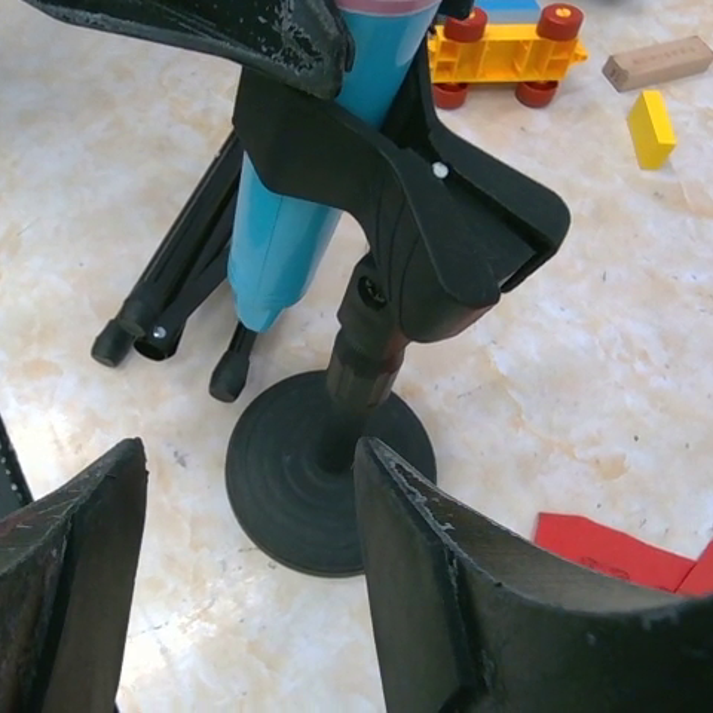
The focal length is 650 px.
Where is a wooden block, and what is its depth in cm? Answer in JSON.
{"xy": [672, 60], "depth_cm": 46.8}
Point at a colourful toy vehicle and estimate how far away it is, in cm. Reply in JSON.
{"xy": [483, 52], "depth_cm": 43.5}
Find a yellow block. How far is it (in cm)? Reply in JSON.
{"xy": [654, 140], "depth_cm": 42.3}
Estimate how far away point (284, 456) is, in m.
0.33
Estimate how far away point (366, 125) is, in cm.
13.8
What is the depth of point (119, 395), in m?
0.36
